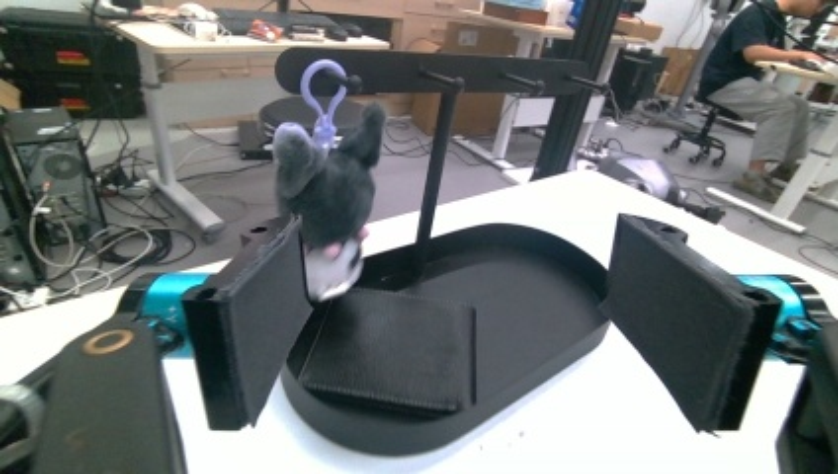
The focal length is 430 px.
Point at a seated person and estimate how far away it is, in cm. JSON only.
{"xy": [761, 87], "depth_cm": 258.6}
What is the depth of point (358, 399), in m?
0.264
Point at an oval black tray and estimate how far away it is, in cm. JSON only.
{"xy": [554, 326], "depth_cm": 36.2}
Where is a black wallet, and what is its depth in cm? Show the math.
Location: (390, 350)
Edge pixels: (315, 338), (473, 364)
Size in pixels = √((473 − 315)² + (364 − 338)²) = 160 px
True size ≈ 11.3 cm
Distance = focal length × true size / size in pixels = 430 × 11.3 / 160 = 30.4 cm
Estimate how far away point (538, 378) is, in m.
0.293
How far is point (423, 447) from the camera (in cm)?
24.5
